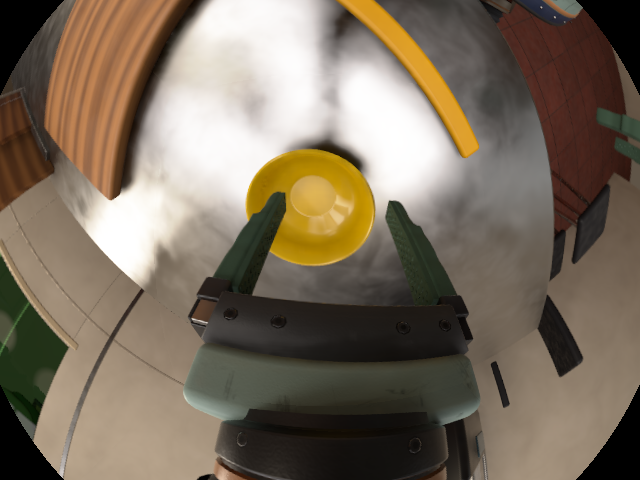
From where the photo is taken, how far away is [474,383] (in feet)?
0.124

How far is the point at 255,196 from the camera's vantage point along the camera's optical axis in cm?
19.1

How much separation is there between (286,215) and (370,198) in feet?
0.326

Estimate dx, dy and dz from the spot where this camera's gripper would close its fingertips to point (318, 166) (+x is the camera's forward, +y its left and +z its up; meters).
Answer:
(0.033, 0.015, 0.044)

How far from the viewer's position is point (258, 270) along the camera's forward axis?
106 millimetres

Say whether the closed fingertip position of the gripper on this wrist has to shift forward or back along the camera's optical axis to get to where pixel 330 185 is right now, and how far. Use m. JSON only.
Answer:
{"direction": "forward", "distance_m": 0.050}

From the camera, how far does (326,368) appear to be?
0.046m

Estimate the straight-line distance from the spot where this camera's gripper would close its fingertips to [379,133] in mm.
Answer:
93

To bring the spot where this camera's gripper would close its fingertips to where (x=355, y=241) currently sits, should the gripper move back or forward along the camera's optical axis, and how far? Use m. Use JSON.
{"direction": "forward", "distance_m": 0.044}

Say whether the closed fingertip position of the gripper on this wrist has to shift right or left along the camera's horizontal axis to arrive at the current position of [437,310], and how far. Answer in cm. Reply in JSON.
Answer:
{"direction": "right", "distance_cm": 2.6}

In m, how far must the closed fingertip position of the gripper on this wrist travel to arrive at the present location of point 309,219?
0.078

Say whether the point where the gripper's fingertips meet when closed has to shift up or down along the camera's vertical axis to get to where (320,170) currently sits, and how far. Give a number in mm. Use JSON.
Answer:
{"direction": "up", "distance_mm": 41}

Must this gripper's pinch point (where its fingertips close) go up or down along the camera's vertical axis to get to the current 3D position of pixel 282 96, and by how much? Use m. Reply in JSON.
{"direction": "up", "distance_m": 0.111}

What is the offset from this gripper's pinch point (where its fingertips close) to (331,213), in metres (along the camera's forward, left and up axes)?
(0.067, 0.001, 0.001)

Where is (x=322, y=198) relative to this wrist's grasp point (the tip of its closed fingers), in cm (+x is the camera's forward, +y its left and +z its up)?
(5.9, 1.1, 1.7)

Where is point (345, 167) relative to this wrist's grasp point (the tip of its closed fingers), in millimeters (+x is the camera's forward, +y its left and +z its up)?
(10, -9, 35)

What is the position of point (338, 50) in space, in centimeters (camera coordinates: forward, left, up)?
(14.1, -1.7, 17.7)

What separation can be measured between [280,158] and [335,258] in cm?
11.3

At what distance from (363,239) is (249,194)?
11.4cm

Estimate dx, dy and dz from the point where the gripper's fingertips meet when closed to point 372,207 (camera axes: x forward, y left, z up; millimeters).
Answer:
(14, -33, 1)
